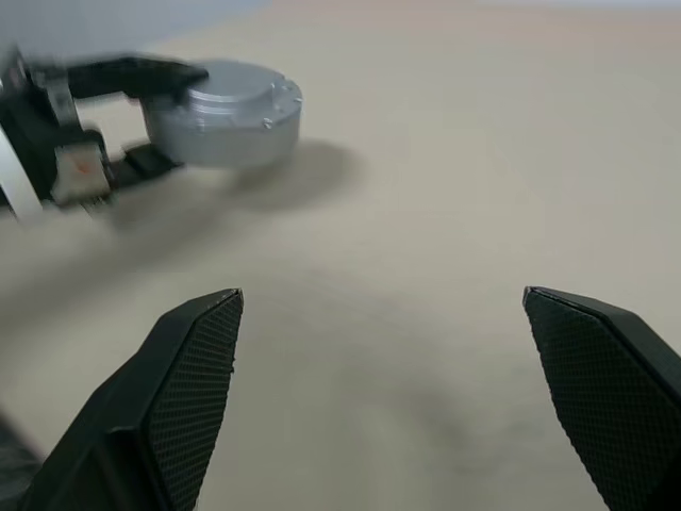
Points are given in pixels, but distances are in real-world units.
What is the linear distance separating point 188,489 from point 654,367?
0.08 metres

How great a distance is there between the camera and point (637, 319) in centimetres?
7.5

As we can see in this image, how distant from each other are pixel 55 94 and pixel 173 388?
0.18 metres

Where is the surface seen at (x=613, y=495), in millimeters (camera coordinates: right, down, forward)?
(47, 41, 70)

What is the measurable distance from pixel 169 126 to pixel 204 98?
0.95 inches

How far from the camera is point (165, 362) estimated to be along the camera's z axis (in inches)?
2.60

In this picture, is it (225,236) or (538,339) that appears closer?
(538,339)

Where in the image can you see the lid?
(235, 83)

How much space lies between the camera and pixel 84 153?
0.20 meters

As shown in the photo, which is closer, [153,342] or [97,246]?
[153,342]

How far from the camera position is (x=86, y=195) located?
0.21m

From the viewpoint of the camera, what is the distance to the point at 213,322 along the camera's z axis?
0.272ft

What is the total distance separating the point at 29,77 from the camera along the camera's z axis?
0.18 metres

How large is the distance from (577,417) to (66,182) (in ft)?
0.73

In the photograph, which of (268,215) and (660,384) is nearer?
(660,384)

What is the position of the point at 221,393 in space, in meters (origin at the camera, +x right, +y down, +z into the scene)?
(-0.023, 0.029, 0.087)

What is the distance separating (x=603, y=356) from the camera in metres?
0.07

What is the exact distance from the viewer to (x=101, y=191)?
21.7 cm
